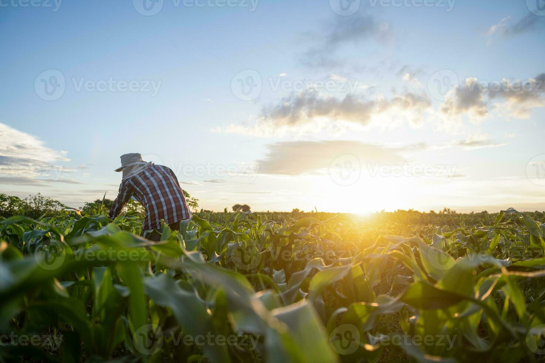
Operator: Let me check the distance from the spot at pixel 233,257 to the farmer @ 151,195.
Robot: 199 cm.
Operator: Please give distance of the white hat @ 132,165 from the spot at pixel 23,271.
Robot: 260 cm.
Operator: How far does the white hat @ 132,165 lie from the point of view of this shot?
Robot: 330 cm.
Operator: What's the camera depth reading for the farmer?
Robot: 318 cm.
Operator: Calculate the distance from the spot at pixel 183,300 to the spot at pixel 114,246.
Robot: 21 cm.
Operator: Is the spot at pixel 114,246 further back in the scene than the spot at pixel 233,257? True or false?
Robot: False.
